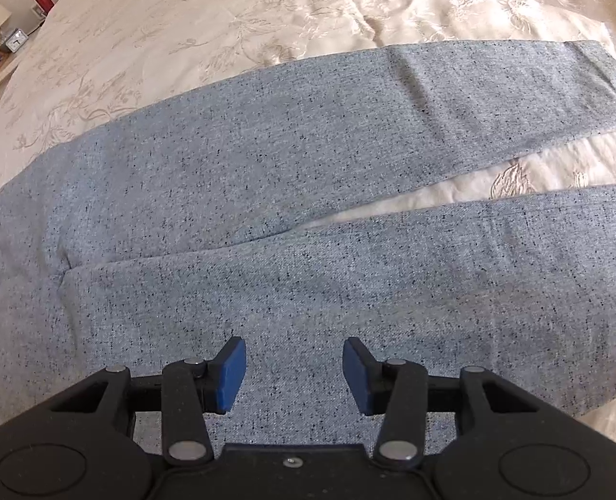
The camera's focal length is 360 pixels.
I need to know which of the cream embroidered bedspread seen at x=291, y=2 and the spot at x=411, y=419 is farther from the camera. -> cream embroidered bedspread seen at x=291, y=2
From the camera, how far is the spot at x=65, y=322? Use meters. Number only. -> 0.269
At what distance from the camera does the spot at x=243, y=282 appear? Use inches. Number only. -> 9.9
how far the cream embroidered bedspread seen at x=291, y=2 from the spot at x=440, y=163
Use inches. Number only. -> 12.9
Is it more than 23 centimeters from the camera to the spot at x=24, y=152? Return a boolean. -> True
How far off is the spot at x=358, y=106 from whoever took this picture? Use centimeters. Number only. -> 30.2
